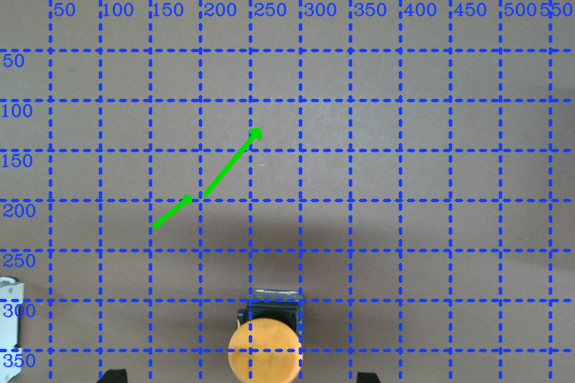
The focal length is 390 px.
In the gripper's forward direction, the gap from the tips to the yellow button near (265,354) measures 3.5 cm.
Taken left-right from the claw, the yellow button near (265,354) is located 0.8 cm to the right.
